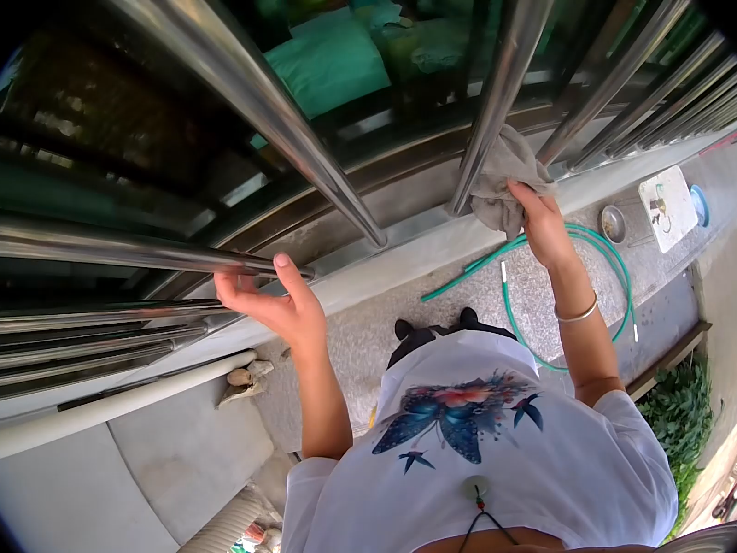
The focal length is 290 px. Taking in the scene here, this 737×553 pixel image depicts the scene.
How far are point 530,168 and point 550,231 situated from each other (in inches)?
2.85

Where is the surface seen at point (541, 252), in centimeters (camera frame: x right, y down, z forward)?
(20.3, -3.1, 29.0)

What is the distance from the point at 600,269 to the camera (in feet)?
4.127

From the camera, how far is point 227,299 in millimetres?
249

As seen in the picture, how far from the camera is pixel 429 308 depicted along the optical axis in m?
1.433

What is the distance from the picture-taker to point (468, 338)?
0.456m

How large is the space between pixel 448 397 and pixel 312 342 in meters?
0.172

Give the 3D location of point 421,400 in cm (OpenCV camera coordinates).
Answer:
(6.3, 14.7, 31.1)

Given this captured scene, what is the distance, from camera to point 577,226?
4.164 feet

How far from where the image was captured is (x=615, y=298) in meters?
1.228

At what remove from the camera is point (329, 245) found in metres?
0.469

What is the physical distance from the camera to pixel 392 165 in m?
0.434

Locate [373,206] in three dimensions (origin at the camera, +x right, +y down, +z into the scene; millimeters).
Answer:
(8, -114, 455)

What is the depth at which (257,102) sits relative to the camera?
8.6 centimetres

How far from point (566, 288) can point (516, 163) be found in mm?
157

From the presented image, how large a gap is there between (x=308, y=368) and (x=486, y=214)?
296 mm
